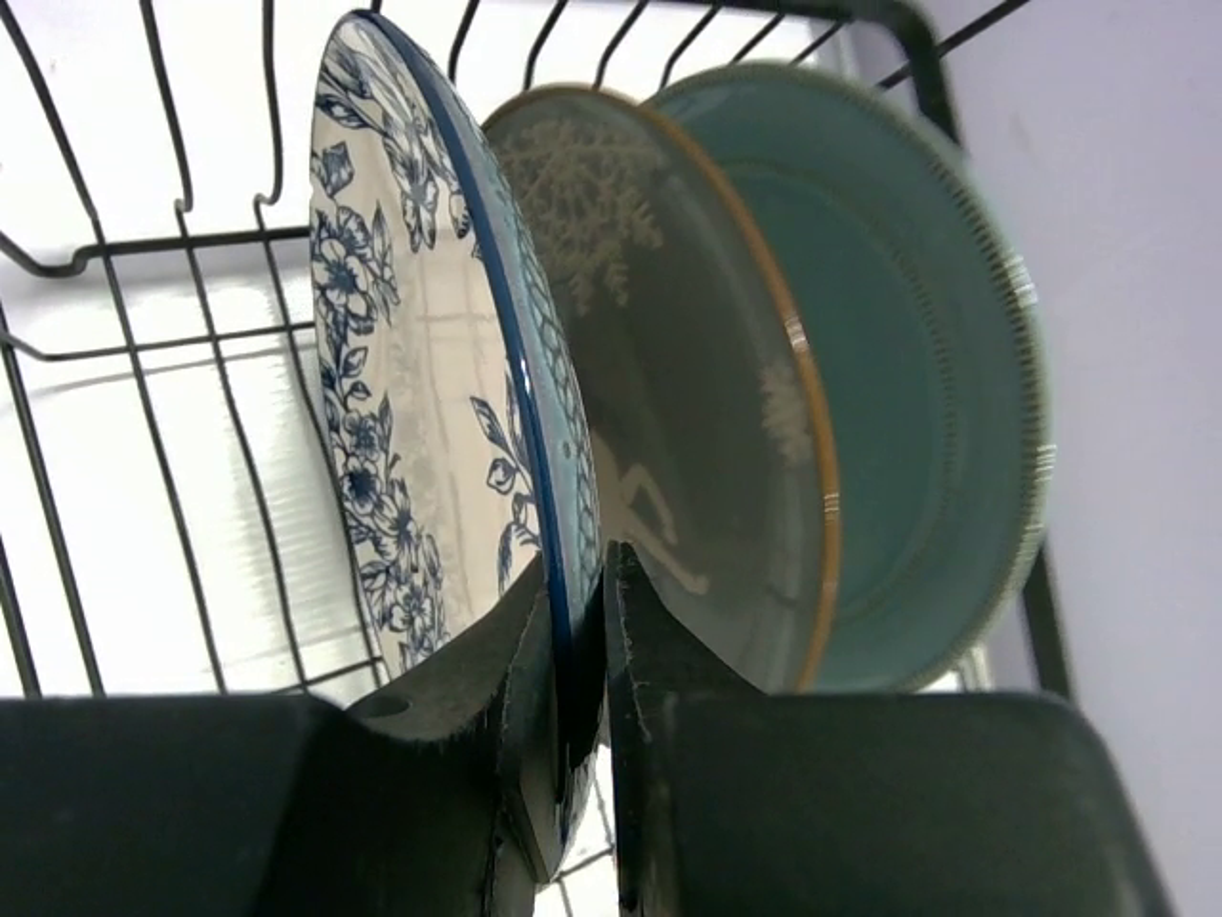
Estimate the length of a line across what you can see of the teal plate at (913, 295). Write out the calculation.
Real span ≈ 16.8 cm
Edge pixels: (805, 70), (969, 647)
Span in the image = sqrt((969 - 805)^2 + (647 - 70)^2) = 600 px
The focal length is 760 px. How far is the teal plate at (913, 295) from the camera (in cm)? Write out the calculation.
Distance from the camera = focal length * real span / span in the image = 760 * 16.8 / 600 = 21.3 cm
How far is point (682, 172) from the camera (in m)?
0.177
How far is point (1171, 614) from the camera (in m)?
0.409
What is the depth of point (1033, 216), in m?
0.417
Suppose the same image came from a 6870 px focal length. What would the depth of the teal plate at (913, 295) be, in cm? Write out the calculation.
Distance from the camera = focal length * real span / span in the image = 6870 * 16.8 / 600 = 192.4 cm
